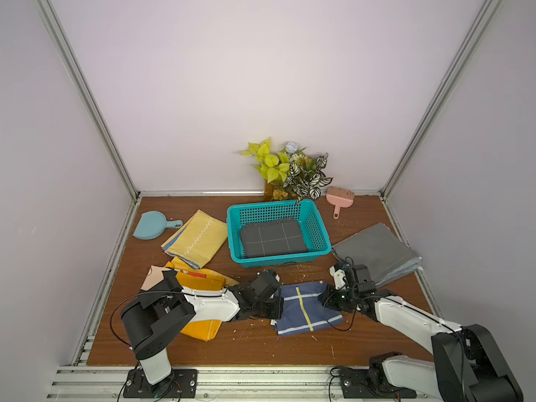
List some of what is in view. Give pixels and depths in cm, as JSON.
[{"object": "dark grey checked pillowcase", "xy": [282, 236], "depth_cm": 106.7}, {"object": "artificial potted plant", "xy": [284, 182], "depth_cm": 93.2}, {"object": "teal plastic perforated basket", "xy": [291, 231], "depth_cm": 107.5}, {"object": "olive yellow zigzag pillowcase", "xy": [194, 242], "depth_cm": 105.0}]
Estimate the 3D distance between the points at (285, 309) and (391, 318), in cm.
35.5
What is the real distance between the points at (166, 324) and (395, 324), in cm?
48.3
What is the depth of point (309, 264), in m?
0.996
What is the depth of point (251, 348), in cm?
81.2
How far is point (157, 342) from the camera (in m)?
0.453
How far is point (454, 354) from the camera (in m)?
0.426
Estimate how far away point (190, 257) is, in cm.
100.0
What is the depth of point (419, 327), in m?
0.507
